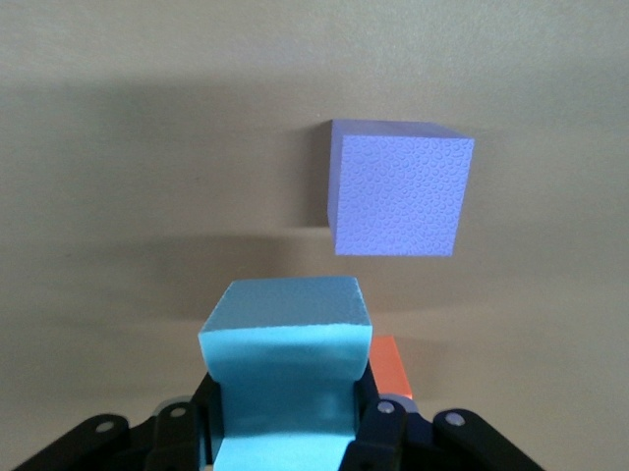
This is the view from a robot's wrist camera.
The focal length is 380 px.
Distance from camera: which is greater, the orange block at pixel [387, 365] or the blue block at pixel [284, 379]?
Answer:
The orange block
ok so the surface at [387, 355] and the purple block at pixel [397, 188], which one is further away from the camera in this shot
Answer:
The surface at [387, 355]
Need depth of the surface at [405, 198] from the camera. In cm, please. Round it.
Answer:
Approx. 18 centimetres
